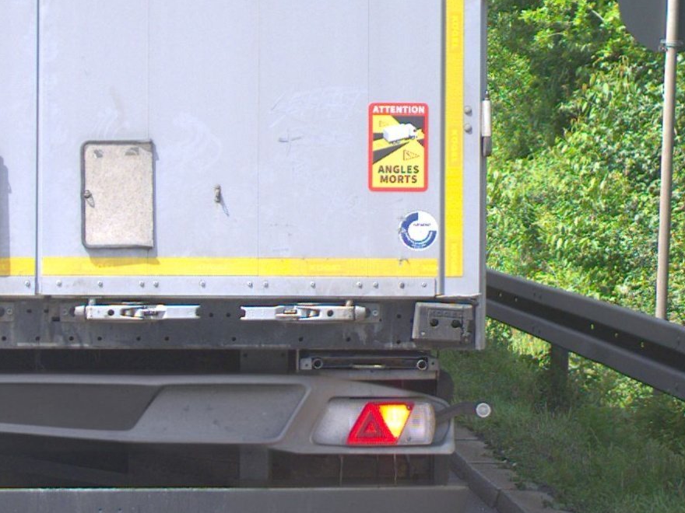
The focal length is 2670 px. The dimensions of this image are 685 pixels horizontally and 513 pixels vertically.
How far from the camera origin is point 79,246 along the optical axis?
305 inches

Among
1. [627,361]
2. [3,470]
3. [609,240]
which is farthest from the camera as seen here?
[609,240]

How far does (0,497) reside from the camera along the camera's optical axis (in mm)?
8685

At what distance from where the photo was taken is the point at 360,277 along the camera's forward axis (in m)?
7.52

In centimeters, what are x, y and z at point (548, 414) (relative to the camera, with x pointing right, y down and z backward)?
(111, 85, -1443)

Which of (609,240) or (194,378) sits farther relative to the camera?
(609,240)

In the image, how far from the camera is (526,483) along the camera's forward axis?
11904 millimetres

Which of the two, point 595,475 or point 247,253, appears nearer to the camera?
point 247,253

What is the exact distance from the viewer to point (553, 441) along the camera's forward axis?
13.5 metres

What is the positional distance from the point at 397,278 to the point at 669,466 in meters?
4.75

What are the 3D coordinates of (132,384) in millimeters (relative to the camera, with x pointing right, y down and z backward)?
(-923, 560, -11705)

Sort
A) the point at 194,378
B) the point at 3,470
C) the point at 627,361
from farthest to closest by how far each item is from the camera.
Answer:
the point at 627,361 → the point at 194,378 → the point at 3,470

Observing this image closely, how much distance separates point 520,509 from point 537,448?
1.87 m

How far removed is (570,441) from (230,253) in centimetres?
581

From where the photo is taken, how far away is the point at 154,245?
25.4 ft

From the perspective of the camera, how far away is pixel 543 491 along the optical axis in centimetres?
1163

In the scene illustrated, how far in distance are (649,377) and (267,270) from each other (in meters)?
4.95

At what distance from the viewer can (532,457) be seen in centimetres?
1271

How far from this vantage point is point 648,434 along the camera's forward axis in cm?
1344

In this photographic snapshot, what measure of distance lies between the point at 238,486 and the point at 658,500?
2721 millimetres

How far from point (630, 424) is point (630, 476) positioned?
7.76 feet

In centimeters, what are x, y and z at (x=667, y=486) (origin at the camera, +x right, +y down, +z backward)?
(136, 95, -1122)

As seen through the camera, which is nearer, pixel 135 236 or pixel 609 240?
pixel 135 236
